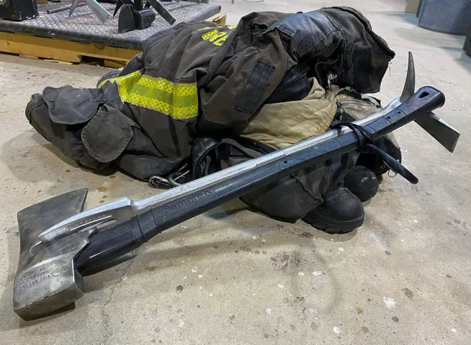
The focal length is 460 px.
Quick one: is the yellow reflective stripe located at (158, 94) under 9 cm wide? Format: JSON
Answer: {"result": true}
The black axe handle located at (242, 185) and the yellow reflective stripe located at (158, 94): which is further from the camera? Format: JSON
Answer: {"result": "yellow reflective stripe"}
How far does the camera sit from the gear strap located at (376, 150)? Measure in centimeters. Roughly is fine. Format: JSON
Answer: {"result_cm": 88}
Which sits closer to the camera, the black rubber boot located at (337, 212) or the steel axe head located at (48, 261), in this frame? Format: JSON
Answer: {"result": "steel axe head"}
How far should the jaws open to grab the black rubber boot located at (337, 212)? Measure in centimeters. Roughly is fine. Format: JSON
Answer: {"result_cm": 12}
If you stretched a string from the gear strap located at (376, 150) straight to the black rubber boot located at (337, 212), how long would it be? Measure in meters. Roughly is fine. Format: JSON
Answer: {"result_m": 0.14}
